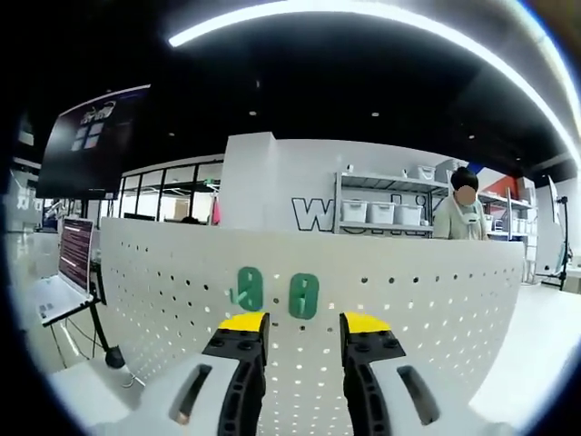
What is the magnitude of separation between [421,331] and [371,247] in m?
0.109

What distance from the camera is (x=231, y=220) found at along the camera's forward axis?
261.0 cm

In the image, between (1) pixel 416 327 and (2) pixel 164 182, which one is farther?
(2) pixel 164 182

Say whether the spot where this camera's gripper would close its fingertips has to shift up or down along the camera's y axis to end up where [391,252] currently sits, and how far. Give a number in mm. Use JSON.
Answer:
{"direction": "up", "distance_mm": 31}

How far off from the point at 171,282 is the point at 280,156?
2844 mm

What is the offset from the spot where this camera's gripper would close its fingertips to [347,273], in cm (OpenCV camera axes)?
(2.7, -1.3, 2.8)

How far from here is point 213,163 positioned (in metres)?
3.514

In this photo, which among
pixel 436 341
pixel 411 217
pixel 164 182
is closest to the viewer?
pixel 436 341

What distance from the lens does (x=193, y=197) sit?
3501mm

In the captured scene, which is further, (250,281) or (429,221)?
(429,221)

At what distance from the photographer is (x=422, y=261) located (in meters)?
0.148

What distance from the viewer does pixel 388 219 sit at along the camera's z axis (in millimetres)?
2023

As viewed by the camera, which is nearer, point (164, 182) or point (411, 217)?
point (411, 217)

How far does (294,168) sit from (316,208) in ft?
2.231

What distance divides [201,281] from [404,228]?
2259 millimetres

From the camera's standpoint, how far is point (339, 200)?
2026 millimetres

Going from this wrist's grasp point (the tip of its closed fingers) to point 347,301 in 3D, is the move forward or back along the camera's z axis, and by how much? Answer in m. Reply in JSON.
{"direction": "forward", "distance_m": 0.027}

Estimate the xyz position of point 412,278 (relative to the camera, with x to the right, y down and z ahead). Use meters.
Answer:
(0.101, 0.050, 0.149)

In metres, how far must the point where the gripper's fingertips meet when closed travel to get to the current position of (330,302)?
0.035

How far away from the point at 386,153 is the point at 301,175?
135.8 centimetres

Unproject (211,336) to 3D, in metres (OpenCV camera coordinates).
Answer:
(-0.100, 0.125, 0.169)

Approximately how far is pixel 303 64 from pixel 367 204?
1706mm

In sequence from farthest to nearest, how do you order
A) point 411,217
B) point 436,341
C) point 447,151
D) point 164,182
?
point 164,182 → point 447,151 → point 411,217 → point 436,341

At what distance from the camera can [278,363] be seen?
15.9 centimetres

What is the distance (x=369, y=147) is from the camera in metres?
2.659

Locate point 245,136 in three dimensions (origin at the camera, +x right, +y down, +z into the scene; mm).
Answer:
(-874, -1355, 2700)

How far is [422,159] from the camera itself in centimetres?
255.0
